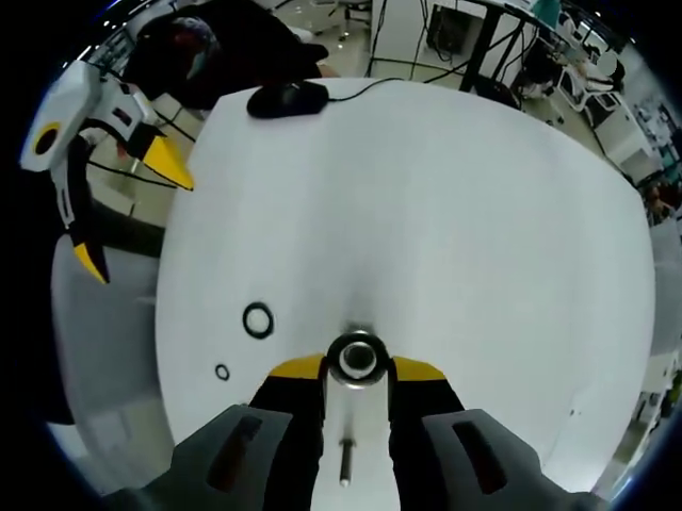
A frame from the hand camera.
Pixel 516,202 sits 20 centimetres from the camera.
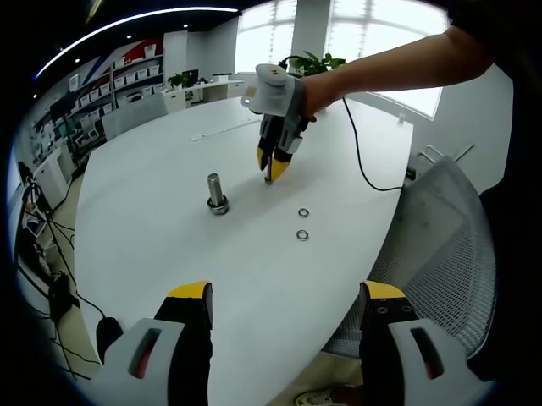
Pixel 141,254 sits 21 centimetres from the camera.
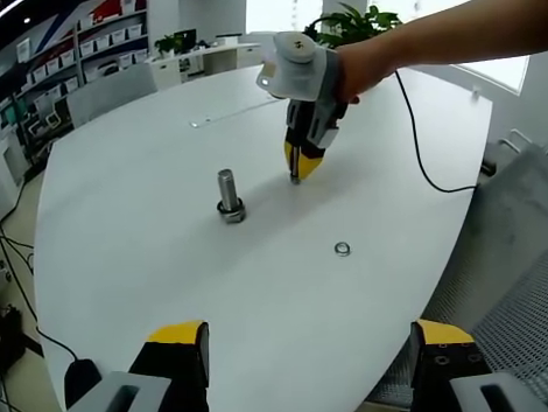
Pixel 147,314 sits 22 centimetres from the camera.
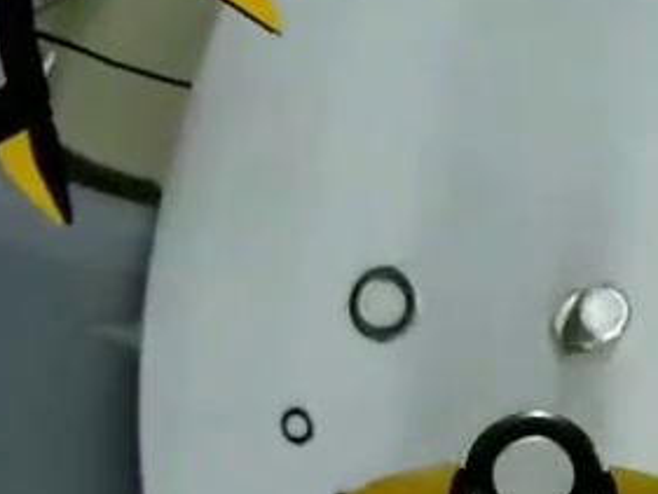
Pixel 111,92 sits 166 centimetres from the camera.
